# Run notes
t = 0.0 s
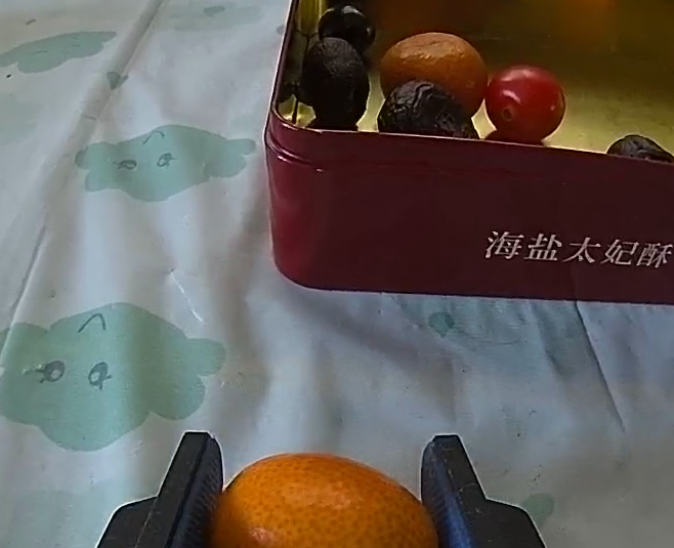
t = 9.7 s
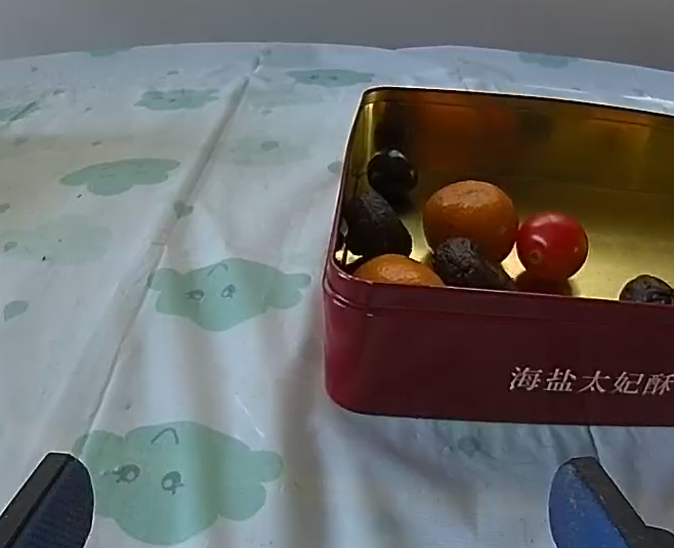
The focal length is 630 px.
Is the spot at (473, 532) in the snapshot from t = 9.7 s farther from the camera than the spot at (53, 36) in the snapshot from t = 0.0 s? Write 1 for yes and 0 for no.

0

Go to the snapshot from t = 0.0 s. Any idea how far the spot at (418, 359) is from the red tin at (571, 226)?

about 2.1in

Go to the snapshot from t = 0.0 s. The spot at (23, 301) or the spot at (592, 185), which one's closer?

the spot at (592, 185)

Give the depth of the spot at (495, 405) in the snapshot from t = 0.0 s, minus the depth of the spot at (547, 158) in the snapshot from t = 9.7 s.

-6.8in

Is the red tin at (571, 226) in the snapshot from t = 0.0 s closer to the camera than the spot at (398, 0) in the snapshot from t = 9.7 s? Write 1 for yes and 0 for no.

1

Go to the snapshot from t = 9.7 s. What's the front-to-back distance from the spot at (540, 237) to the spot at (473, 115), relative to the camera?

about 2.7in

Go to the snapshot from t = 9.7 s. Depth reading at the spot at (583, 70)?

about 20.2in

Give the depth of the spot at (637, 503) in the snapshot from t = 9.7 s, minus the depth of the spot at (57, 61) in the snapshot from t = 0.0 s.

-4.5in

